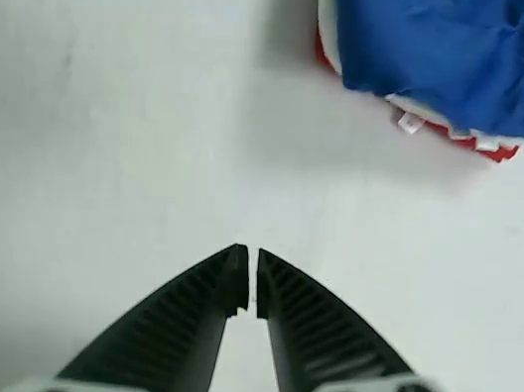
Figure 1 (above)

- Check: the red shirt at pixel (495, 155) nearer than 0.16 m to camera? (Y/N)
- N.
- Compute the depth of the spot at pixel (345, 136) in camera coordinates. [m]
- 0.303 m.
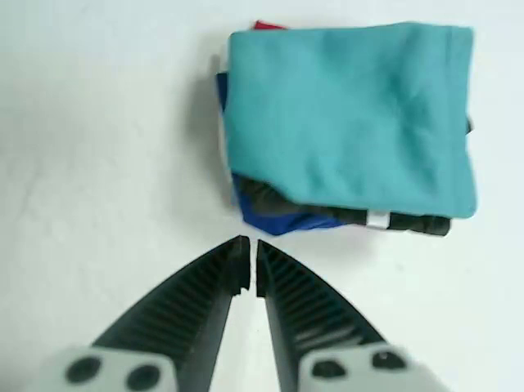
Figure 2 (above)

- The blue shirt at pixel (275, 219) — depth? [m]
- 0.260 m.
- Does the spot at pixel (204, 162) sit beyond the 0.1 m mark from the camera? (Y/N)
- Y.
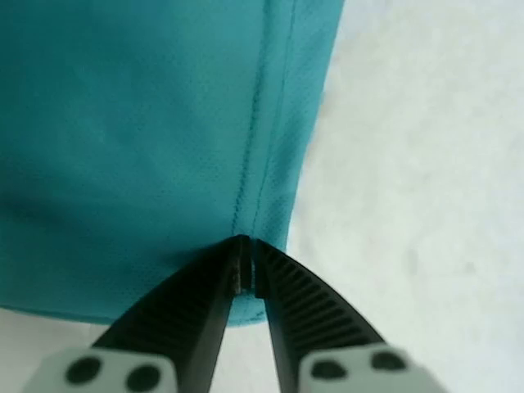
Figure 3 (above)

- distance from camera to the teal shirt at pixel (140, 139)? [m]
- 0.119 m.
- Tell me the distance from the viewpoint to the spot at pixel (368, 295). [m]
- 0.138 m.
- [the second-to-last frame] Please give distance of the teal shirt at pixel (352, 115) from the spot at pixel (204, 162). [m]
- 0.129 m.
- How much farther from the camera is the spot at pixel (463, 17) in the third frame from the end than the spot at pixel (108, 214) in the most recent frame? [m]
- 0.128 m.
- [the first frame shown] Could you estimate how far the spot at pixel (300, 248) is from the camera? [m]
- 0.294 m.
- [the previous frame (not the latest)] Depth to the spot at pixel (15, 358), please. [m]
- 0.273 m.
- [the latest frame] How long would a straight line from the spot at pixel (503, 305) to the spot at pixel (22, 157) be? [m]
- 0.174 m.
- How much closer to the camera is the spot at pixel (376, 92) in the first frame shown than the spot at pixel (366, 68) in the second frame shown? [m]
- 0.048 m.
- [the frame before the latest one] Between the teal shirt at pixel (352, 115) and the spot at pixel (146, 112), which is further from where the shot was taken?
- The spot at pixel (146, 112).
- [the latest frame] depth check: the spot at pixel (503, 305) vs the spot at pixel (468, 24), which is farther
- The spot at pixel (503, 305).
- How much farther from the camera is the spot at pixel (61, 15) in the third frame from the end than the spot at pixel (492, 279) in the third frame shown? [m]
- 0.148 m.
